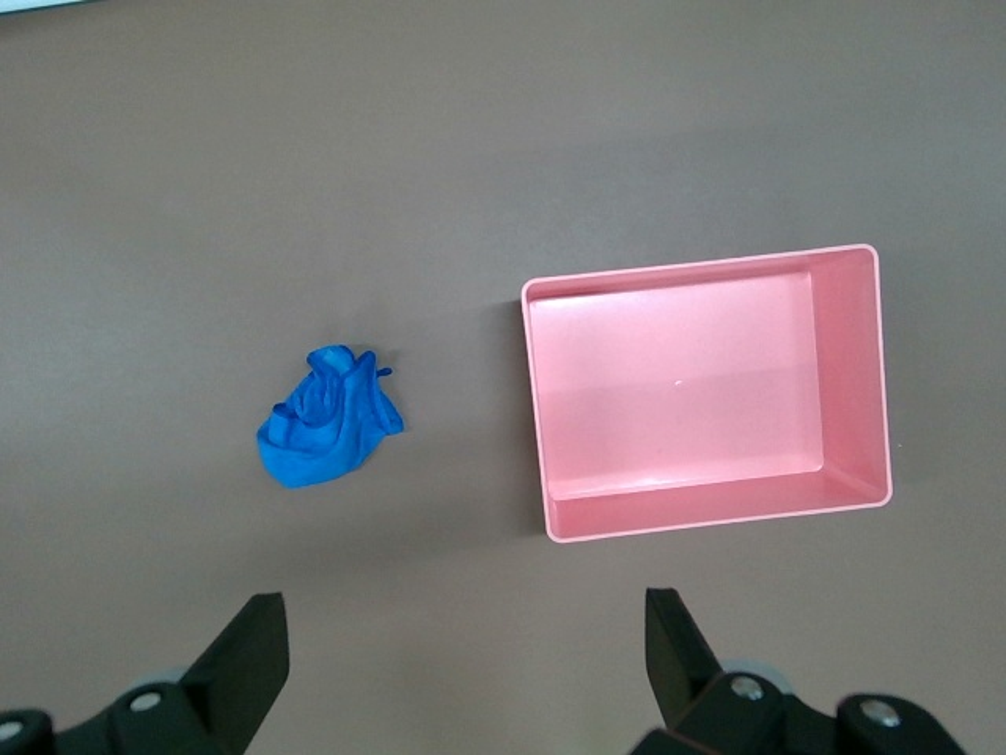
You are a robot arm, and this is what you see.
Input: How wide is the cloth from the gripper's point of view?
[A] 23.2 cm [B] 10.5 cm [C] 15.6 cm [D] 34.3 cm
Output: [B]
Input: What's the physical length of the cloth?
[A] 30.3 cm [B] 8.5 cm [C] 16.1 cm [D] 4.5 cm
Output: [C]
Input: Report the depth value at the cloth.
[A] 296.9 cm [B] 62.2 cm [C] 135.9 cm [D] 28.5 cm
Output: [B]
